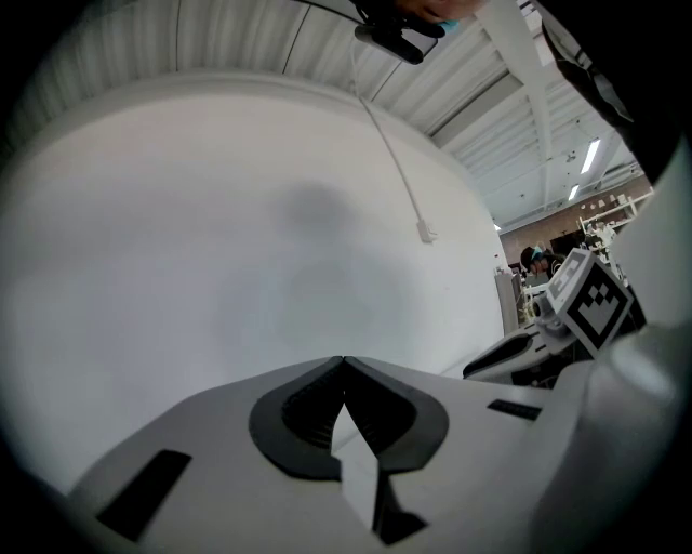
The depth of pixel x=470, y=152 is 1.539 m.
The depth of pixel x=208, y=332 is 0.267 m.
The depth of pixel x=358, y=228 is 0.504 m.
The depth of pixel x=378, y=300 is 0.477 m.
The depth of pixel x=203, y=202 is 0.309 m.
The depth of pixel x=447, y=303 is 0.645 m.
